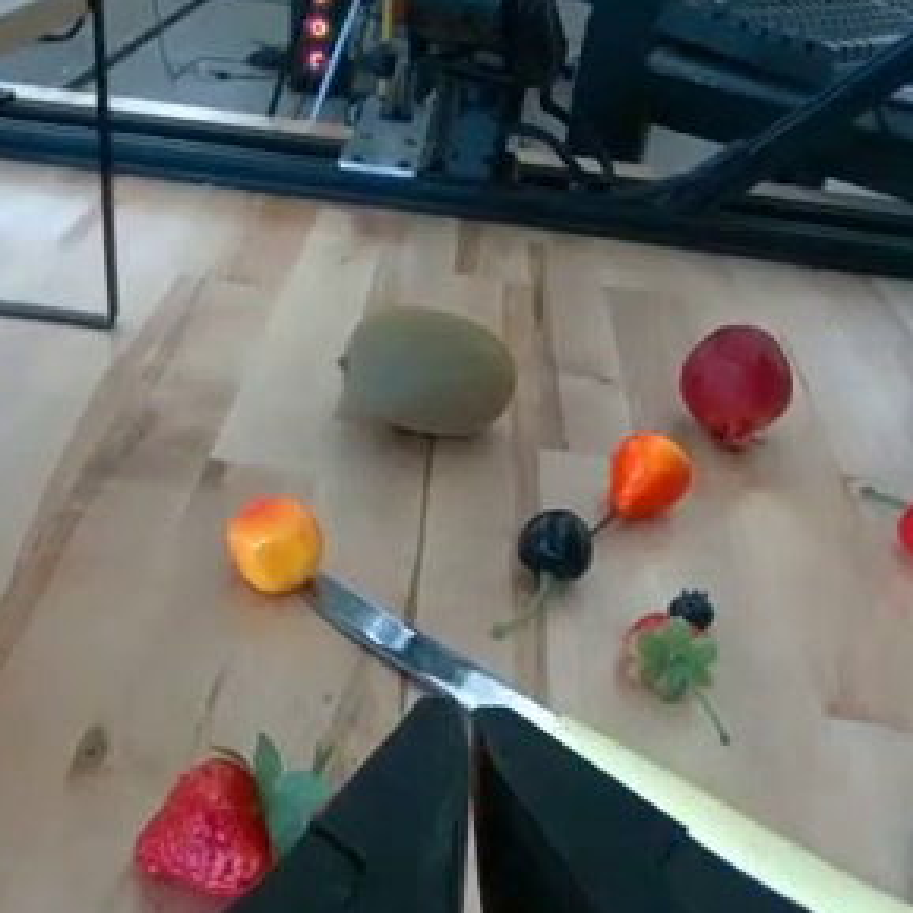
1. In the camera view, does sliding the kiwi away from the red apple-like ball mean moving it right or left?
left
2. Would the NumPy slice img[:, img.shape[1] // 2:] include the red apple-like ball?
yes
